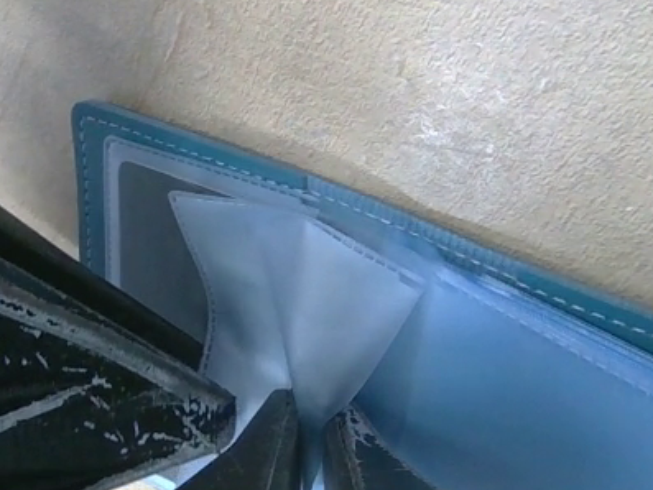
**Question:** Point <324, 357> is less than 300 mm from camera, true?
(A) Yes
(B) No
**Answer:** A

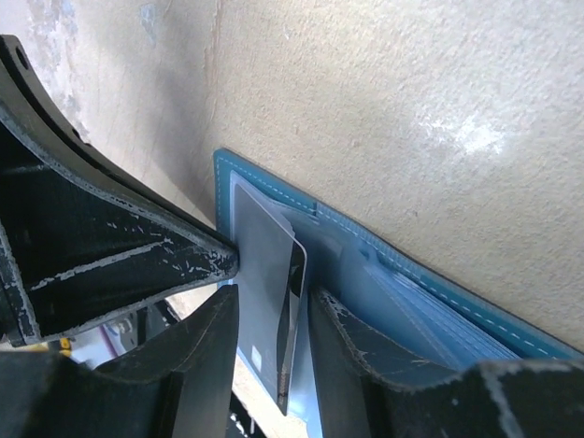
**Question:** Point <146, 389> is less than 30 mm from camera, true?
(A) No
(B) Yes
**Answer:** A

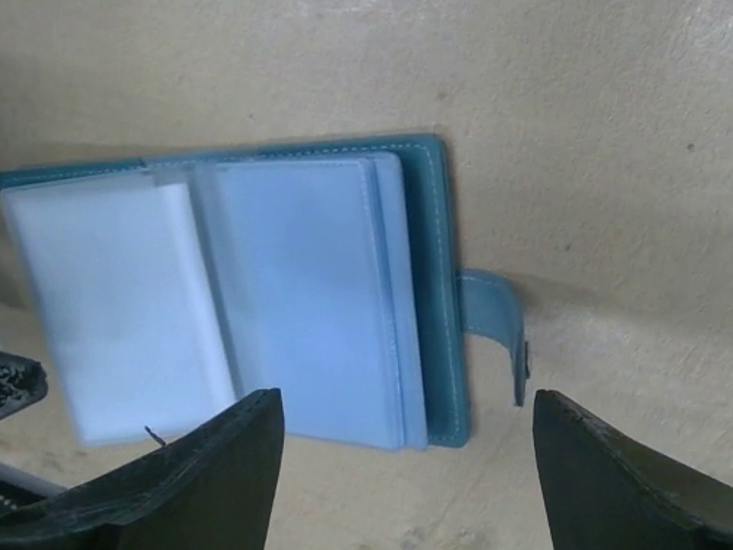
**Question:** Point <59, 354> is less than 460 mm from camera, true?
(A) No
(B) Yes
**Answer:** B

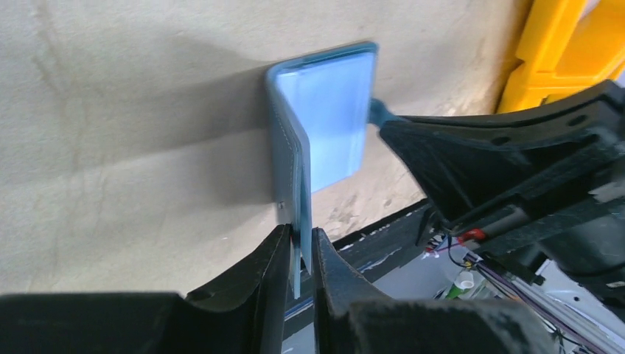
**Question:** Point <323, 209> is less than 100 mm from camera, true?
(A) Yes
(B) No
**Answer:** B

